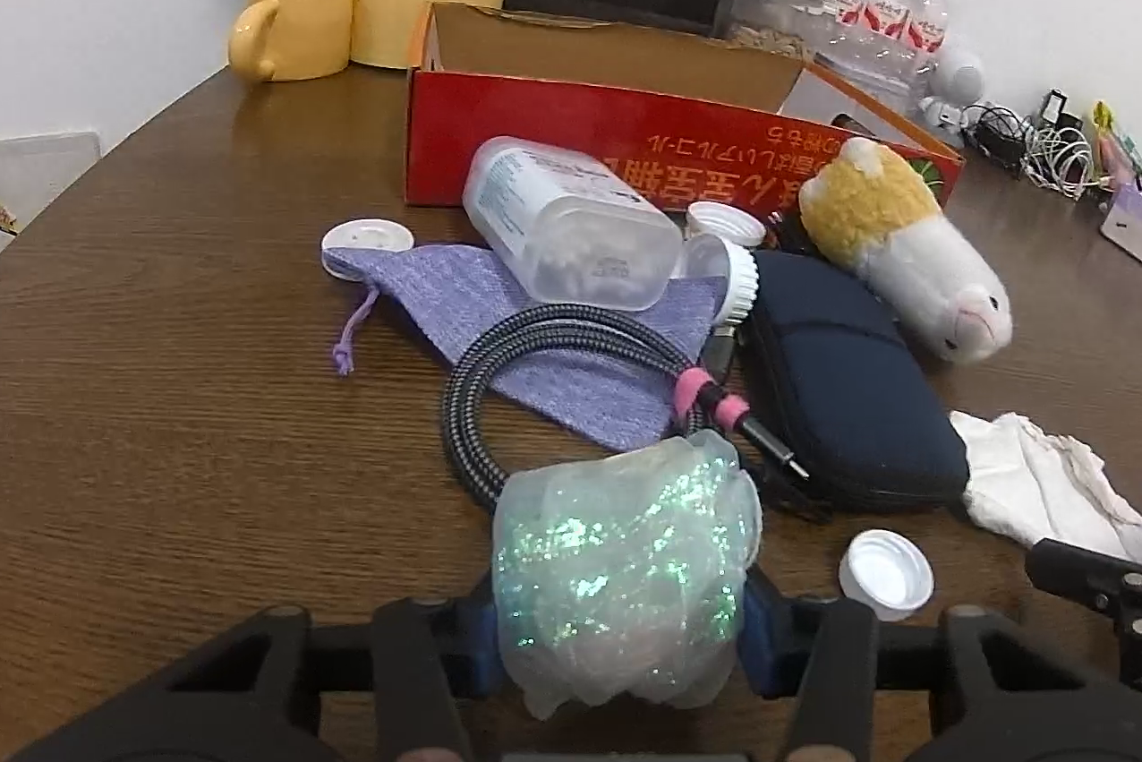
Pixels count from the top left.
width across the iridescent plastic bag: 4.9 cm
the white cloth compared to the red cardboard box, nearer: the white cloth
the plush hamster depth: 27.0 cm
